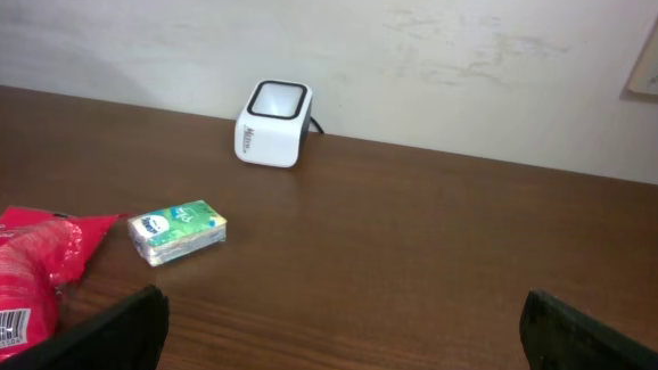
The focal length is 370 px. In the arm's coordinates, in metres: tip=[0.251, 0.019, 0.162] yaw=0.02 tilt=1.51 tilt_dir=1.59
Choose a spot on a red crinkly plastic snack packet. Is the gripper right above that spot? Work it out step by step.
Red crinkly plastic snack packet: pixel (39, 243)
Going straight down, the gripper lands: below the image
Offset right in the image ≈ -0.223 m
Offset up in the image ≈ 0.152 m
Image right, in the arm's axes = (cos(yaw), sin(yaw)) = (cos(0.02), sin(0.02)) = (1.000, 0.020)
Image up, in the arm's axes = (-sin(yaw), cos(yaw)) = (-0.020, 1.000)
Move = offset right · image right + offset up · image up = -0.223 · (1.000, 0.020) + 0.152 · (-0.020, 1.000) = (-0.226, 0.148) m
Target = tip + move = (0.251, 0.019) + (-0.226, 0.148) = (0.025, 0.167) m
Distance to move = √((-0.226)² + 0.148²) = 0.270 m
Lined up (within 0.02 m)? 0.270 ≥ 0.02, so no
